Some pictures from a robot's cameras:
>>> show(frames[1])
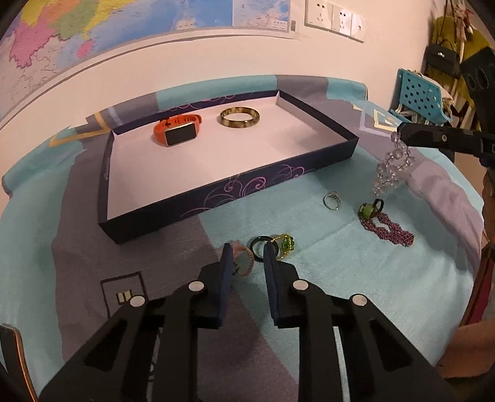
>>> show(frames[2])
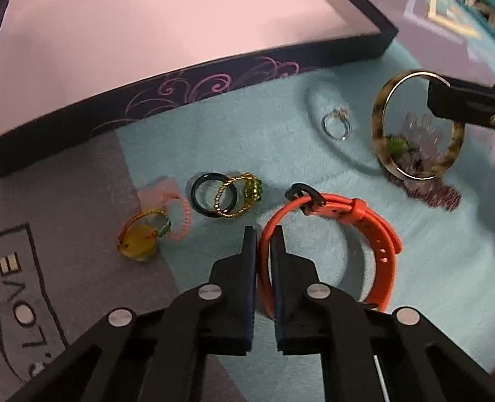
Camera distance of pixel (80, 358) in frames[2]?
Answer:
56 mm
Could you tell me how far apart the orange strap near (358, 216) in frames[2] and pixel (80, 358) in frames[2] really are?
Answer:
121 mm
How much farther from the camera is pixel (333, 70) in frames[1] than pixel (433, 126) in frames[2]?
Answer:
233 mm
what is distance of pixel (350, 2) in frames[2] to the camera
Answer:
200 mm
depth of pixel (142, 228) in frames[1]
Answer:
146 mm
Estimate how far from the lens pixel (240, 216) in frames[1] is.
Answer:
170 mm
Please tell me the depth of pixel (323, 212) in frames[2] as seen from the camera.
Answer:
132 mm
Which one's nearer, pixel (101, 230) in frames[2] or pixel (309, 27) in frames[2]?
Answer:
pixel (101, 230) in frames[2]
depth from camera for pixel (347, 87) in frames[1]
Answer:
455 mm
